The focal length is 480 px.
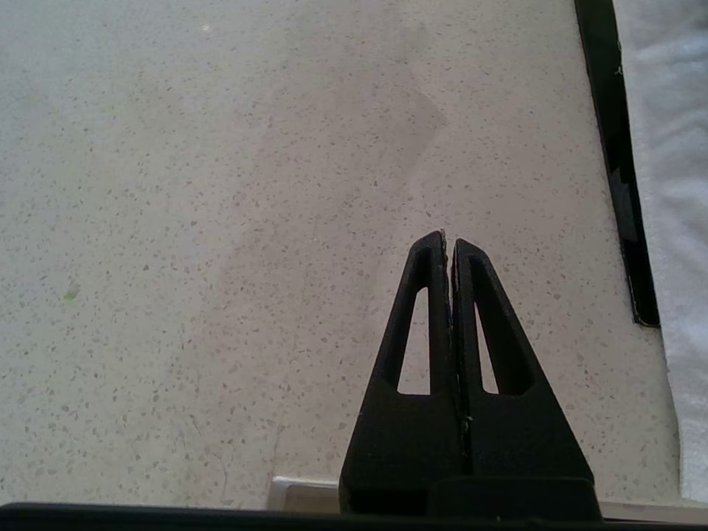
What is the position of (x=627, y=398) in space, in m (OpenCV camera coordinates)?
(0.158, 0.077, 0.261)

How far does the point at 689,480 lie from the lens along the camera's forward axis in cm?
23.7

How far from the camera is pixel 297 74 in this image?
40.0 centimetres

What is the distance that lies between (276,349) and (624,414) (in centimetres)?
20.9

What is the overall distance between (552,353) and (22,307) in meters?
0.346

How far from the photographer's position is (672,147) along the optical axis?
309 millimetres

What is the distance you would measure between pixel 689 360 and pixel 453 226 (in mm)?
166

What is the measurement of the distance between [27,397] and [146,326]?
83 mm

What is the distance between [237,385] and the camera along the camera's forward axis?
300 millimetres

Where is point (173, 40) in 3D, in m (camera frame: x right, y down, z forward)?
(-0.158, -0.199, 0.438)

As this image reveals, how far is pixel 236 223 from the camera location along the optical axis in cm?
34.4

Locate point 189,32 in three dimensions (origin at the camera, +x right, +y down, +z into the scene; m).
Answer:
(-0.145, -0.208, 0.441)

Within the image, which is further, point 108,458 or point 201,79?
point 201,79

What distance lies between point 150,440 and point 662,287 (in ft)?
1.058

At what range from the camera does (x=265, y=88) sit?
1.304ft

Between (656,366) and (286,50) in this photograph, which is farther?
(286,50)

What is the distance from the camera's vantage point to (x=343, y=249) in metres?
0.324

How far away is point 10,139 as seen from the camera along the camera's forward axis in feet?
1.340

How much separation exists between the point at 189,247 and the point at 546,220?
244mm

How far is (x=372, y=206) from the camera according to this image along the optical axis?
33.5 cm

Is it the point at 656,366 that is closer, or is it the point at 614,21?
the point at 656,366
